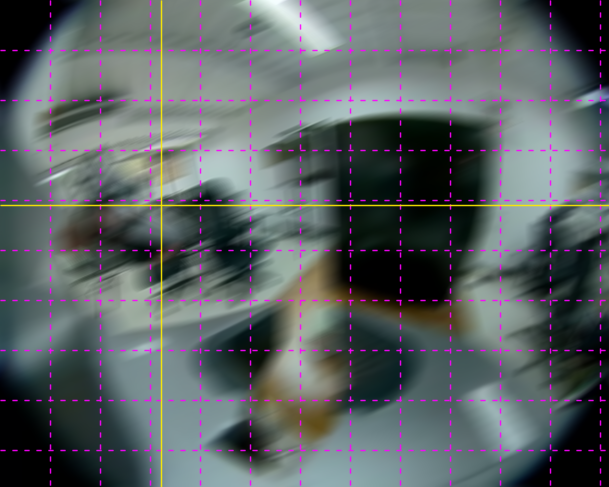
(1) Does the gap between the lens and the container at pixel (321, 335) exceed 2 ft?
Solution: no
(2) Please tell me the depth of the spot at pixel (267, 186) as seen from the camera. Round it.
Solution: 9 ft
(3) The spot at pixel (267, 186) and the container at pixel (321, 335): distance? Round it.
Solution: 10 ft
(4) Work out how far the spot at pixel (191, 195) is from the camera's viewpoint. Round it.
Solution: 13 ft
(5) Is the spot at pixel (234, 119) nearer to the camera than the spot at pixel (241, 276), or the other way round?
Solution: the spot at pixel (241, 276)
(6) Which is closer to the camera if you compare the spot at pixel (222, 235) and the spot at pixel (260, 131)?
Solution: the spot at pixel (222, 235)
